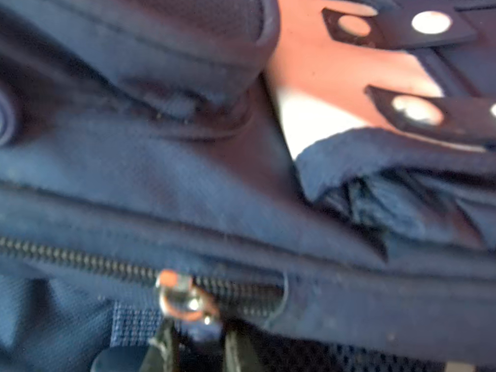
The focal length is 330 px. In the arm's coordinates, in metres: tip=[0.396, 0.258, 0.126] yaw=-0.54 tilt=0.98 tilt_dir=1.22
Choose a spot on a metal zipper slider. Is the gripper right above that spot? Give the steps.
Metal zipper slider: pixel (184, 300)
Going straight down, the gripper lands at: (197, 332)
Gap right in the image: about 0.004 m
Gap up in the image: about 0.005 m
Image right, in the arm's axes = (cos(yaw), sin(yaw)) = (cos(-0.54), sin(-0.54)) = (0.858, -0.514)
Image up, in the arm's axes = (-sin(yaw), cos(yaw)) = (0.514, 0.858)
Move = gap right * image right + gap up * image up = 0.004 * (0.858, -0.514) + 0.005 * (0.514, 0.858) = (0.006, 0.002) m
Target = tip + move = (0.396, 0.258) + (0.006, 0.002) = (0.402, 0.260) m
Distance to move = sqrt(0.006^2 + 0.002^2) = 0.006 m
Lined up (within 0.02 m)? 0.006 < 0.02, so yes
